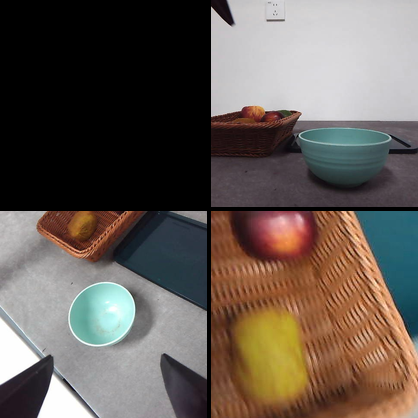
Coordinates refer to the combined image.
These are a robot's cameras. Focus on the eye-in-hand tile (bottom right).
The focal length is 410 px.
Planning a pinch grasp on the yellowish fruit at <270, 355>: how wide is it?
0.050 meters

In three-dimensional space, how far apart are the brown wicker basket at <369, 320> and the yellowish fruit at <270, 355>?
0.084 meters

